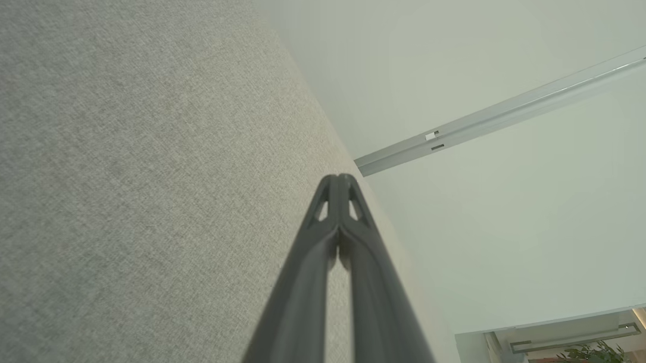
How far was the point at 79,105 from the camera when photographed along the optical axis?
0.147m

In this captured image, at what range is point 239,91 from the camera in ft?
0.866

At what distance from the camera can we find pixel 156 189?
17.0 centimetres

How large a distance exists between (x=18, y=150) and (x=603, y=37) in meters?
0.894

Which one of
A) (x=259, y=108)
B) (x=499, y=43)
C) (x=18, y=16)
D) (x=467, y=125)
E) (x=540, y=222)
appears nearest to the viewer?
(x=18, y=16)

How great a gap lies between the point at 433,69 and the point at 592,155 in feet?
1.605

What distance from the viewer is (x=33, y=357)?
111mm

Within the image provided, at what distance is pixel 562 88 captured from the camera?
2.072ft

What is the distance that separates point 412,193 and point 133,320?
83.6 cm

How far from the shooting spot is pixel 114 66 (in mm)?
170

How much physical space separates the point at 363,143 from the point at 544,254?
742mm

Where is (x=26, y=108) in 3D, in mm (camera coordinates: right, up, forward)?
(-136, 33, 128)

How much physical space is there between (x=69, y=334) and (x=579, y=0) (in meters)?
0.857

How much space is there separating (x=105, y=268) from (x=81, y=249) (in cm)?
1.4

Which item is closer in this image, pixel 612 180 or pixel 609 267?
pixel 612 180

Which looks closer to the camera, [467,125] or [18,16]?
[18,16]

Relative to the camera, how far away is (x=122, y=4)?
0.188 m

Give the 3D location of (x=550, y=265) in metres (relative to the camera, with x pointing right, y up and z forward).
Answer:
(0.792, -0.292, 0.981)

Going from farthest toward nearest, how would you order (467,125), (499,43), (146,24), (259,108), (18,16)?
(467,125) > (499,43) > (259,108) > (146,24) > (18,16)

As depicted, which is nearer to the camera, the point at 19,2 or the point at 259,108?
the point at 19,2

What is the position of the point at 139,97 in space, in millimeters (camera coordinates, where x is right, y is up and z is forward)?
(-114, 53, 178)

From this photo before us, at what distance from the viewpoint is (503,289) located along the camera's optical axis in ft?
3.611

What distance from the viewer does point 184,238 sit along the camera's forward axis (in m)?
0.176
